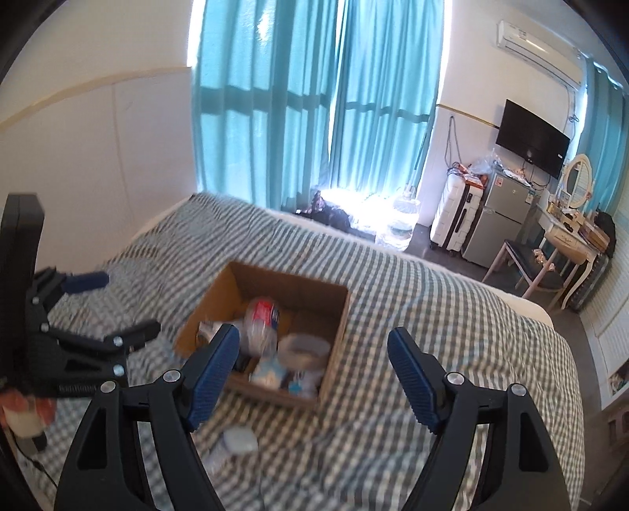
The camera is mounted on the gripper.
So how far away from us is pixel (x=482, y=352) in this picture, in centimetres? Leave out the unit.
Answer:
31.2
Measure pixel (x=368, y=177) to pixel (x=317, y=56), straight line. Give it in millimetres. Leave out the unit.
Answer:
1283
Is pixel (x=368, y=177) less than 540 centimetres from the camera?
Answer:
Yes.
